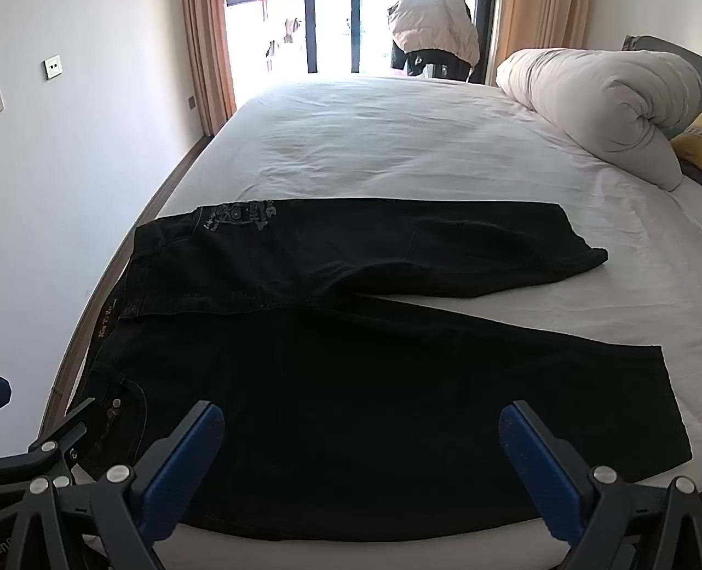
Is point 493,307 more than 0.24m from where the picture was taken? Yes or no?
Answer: yes
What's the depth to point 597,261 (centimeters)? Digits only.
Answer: 37.3
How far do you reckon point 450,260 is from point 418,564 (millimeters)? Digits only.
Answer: 295
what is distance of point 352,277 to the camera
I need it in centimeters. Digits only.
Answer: 32.3
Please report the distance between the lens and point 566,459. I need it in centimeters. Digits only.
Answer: 6.7
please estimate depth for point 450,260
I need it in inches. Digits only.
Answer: 14.2
